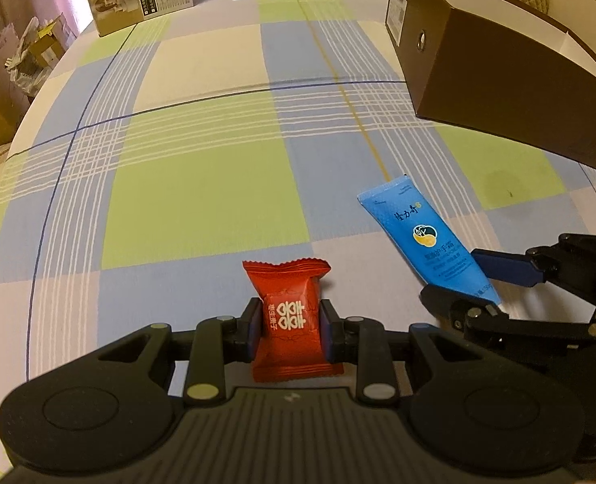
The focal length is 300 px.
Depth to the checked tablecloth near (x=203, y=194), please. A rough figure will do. 8 inches.
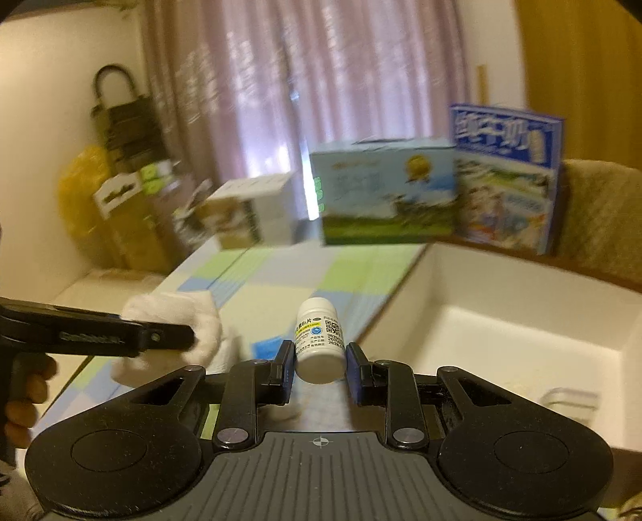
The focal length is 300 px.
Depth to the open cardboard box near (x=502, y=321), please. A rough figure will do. 15 inches.
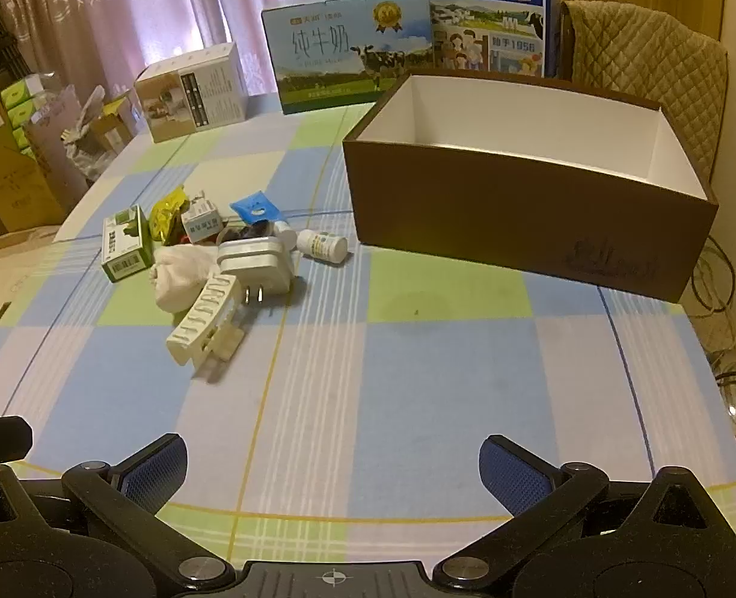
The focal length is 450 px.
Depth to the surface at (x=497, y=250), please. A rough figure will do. 17 inches.
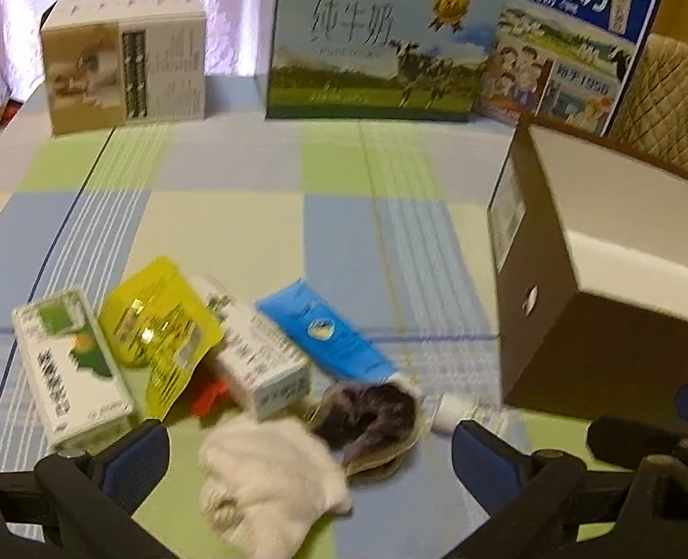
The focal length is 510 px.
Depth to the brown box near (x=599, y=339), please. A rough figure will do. 11 inches.
